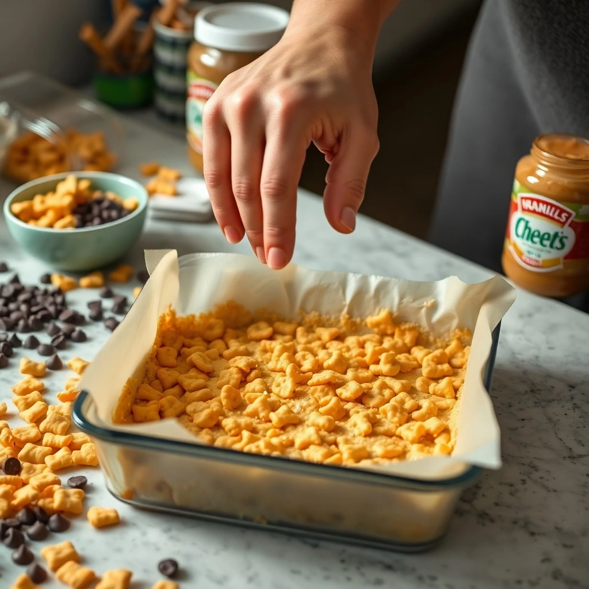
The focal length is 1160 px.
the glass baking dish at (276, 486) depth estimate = 60.9 cm
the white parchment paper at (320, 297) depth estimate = 76.5 cm
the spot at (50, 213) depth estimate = 84.3 cm
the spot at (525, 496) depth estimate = 66.3 cm
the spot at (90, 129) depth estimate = 100.3 cm
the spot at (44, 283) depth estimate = 83.8 cm
